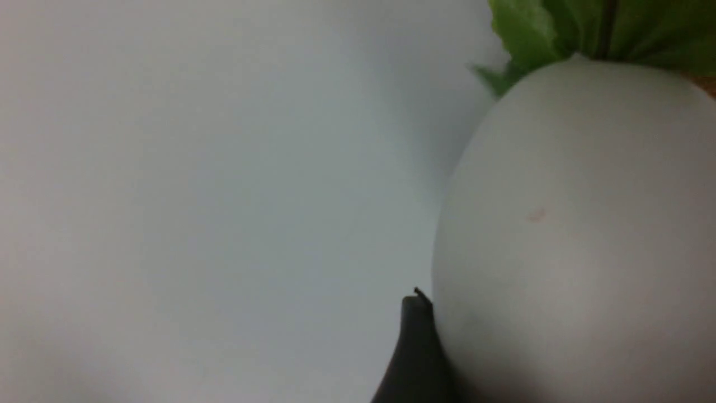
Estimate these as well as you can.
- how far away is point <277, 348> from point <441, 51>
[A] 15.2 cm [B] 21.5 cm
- [A]
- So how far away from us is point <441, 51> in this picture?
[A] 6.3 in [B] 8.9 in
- [B]
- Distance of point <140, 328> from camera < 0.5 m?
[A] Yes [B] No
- [A]
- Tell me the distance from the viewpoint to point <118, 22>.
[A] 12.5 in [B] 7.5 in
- [B]
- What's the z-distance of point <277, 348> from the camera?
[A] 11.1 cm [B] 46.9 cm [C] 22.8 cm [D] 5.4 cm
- [C]
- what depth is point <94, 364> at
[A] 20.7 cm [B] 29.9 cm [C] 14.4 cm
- [A]
